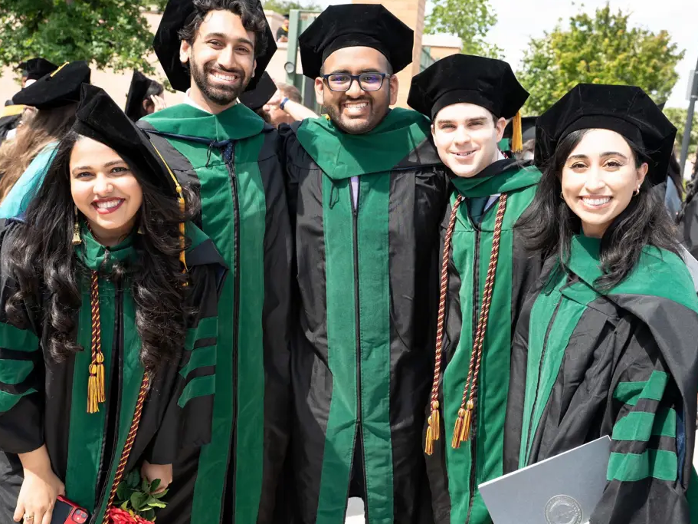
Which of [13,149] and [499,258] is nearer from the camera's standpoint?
[499,258]

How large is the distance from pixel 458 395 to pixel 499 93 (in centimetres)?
115

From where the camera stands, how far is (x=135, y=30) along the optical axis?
1231cm

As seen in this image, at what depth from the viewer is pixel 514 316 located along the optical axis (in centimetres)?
273

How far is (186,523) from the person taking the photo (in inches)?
105

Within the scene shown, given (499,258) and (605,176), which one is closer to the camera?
(605,176)

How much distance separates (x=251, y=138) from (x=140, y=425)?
1.19 metres

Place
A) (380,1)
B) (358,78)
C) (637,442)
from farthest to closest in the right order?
(380,1)
(358,78)
(637,442)

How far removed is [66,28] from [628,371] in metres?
11.4

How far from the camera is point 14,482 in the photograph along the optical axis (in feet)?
7.16

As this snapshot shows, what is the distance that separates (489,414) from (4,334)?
5.59 ft

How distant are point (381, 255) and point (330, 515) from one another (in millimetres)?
1041

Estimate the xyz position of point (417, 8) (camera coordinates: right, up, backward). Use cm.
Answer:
(63, 232, -670)

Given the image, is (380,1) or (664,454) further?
(380,1)

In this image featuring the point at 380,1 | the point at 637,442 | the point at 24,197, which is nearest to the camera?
the point at 637,442

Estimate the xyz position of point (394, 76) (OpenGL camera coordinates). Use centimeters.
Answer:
(19, 78, -307)

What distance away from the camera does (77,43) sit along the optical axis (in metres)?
11.5

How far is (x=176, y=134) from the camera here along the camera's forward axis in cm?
275

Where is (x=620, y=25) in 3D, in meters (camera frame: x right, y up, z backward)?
(7.32, 6.35, -19.79)

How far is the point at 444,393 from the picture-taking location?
9.18ft

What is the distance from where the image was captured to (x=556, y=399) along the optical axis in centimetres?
225

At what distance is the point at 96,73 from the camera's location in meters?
23.0

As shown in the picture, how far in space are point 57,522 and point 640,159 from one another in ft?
6.83
